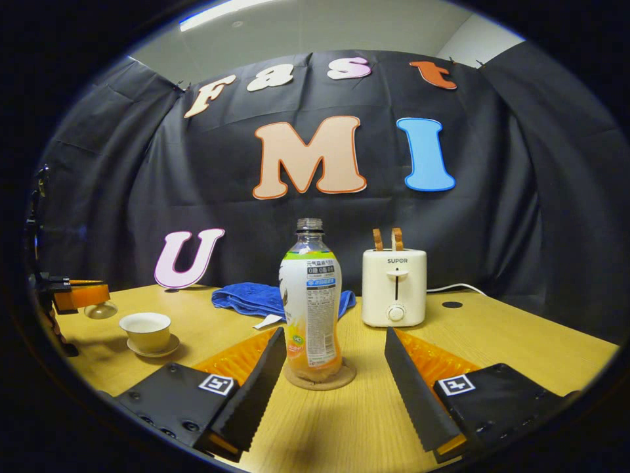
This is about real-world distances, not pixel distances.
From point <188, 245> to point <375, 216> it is 67.6 cm.
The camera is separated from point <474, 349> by 21.0 cm.
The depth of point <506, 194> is 50.7 cm.
